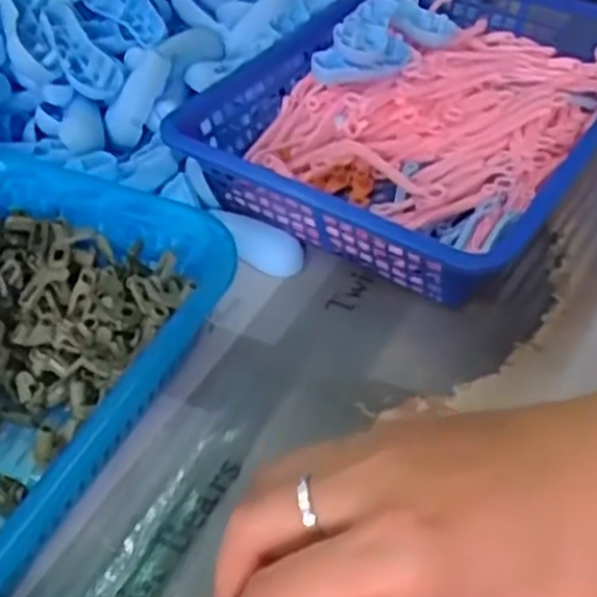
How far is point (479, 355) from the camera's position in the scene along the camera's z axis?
0.40 meters

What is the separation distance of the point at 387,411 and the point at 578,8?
340mm

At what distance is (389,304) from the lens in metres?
0.43

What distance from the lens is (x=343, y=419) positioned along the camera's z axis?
0.37 meters

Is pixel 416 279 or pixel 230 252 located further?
pixel 416 279

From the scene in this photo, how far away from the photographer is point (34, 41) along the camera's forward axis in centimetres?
49.4

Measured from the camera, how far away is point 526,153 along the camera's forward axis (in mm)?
494

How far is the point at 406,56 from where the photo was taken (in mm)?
530

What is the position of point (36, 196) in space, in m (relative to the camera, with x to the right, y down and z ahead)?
(-0.143, -0.056, 0.434)

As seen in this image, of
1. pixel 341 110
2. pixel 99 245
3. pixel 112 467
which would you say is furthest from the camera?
pixel 341 110

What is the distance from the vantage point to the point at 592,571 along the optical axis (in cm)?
21.1

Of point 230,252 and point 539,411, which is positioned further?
point 230,252

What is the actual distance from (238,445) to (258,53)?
287mm

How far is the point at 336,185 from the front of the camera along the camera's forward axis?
496 mm

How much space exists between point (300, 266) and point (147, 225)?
9.3 centimetres

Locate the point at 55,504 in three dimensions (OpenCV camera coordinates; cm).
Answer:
(-10.1, 8.6, 32.8)

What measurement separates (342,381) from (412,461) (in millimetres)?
173

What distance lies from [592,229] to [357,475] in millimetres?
310

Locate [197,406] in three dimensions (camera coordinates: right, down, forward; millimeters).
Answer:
(-50, 54, 390)

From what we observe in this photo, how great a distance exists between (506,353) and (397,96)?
20.4 cm

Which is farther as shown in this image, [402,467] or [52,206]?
[52,206]

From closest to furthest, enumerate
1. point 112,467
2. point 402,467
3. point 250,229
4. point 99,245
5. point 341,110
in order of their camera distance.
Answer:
point 402,467
point 112,467
point 99,245
point 250,229
point 341,110

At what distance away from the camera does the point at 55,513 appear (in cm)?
32.7
